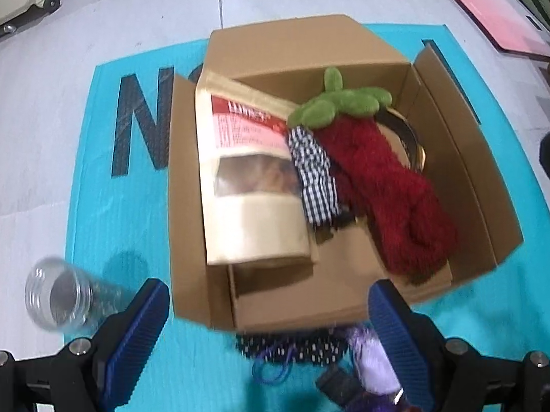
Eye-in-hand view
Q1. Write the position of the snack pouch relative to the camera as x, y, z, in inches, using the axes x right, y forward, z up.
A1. [-0.7, 10.4, 0.5]

